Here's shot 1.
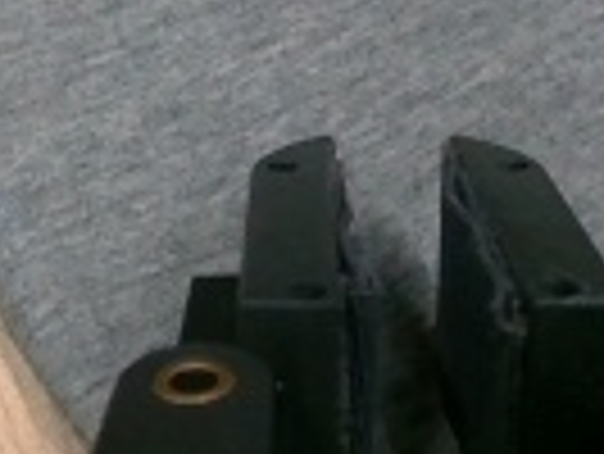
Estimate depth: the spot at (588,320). 7.4 cm.
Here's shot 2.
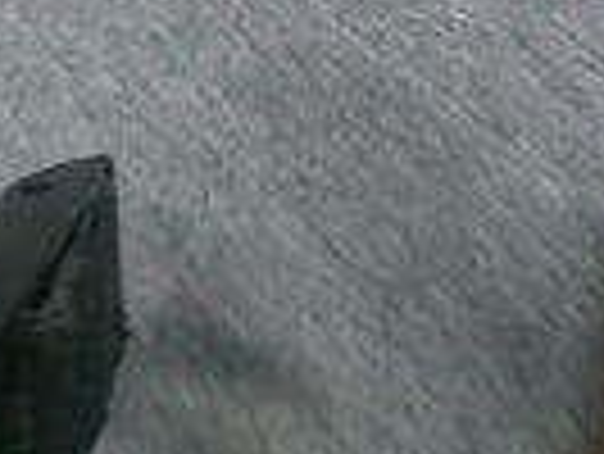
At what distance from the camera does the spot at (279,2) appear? 13.3 cm.
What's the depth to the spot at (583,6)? 12.7 cm.
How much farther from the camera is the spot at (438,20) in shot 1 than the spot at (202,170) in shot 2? 3.9 cm.
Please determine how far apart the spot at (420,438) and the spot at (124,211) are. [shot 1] 4.3 cm.
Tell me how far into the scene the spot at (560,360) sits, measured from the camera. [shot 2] 11.3 cm.
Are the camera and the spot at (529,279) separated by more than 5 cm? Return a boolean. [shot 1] True
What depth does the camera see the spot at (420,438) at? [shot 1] 10.2 cm.
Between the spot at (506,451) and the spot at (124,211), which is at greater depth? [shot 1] The spot at (124,211).
